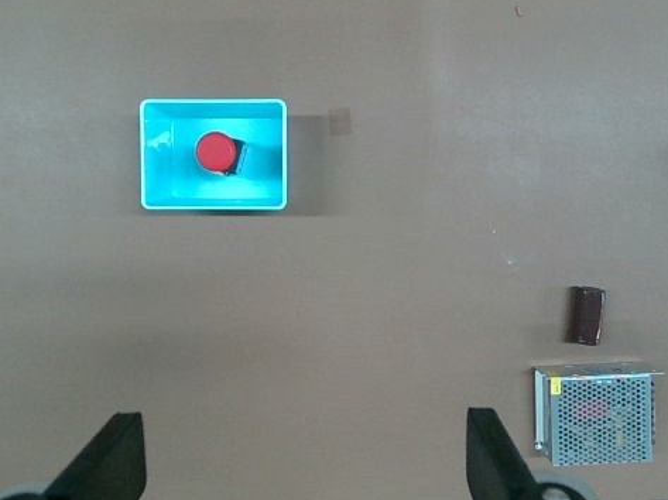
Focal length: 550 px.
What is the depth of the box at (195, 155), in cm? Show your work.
True size ≈ 15.4 cm
Endpoints: (140, 155), (287, 155)
Size in pixels = 287 - 140 = 147 px
Distance = focal length × true size / size in pixels = 550 × 15.4 / 147 = 57.6 cm
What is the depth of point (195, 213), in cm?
61.0
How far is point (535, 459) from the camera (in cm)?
62.6
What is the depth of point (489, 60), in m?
0.601
